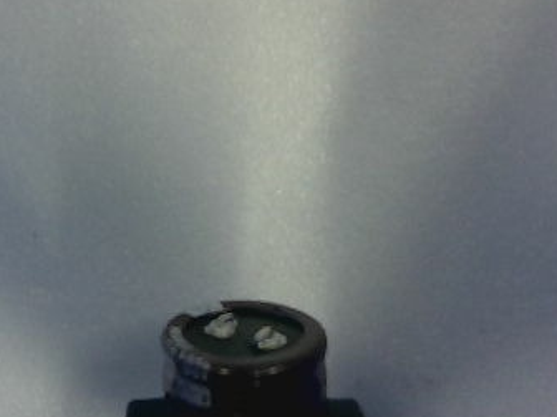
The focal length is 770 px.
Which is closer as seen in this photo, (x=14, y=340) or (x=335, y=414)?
(x=335, y=414)

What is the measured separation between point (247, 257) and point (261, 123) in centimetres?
3.4

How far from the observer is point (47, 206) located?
18.3 cm

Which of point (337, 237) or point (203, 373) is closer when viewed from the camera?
point (203, 373)

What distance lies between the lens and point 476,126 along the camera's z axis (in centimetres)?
18.6

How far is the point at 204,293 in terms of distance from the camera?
19.4 centimetres

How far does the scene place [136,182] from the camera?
0.601 ft

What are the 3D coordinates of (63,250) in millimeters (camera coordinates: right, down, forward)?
(-53, 11, 187)

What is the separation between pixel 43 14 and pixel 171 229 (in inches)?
2.35

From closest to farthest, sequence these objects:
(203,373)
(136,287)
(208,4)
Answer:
1. (203,373)
2. (208,4)
3. (136,287)

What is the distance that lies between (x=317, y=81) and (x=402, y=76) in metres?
0.02

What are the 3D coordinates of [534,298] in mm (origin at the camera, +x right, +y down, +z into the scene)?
(63, 22, 201)

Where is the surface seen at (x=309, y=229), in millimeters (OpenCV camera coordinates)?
(7, 5, 191)

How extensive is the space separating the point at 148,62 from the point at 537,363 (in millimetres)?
125

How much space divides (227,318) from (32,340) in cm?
7.2

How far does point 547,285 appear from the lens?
0.658 feet

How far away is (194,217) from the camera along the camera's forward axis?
7.38 inches

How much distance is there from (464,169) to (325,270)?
0.136 ft

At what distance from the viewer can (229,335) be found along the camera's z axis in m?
0.14

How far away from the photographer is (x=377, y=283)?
19.7cm

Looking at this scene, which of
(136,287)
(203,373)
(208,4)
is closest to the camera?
(203,373)

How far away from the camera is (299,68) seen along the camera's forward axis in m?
0.18

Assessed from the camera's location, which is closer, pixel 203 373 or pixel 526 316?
pixel 203 373
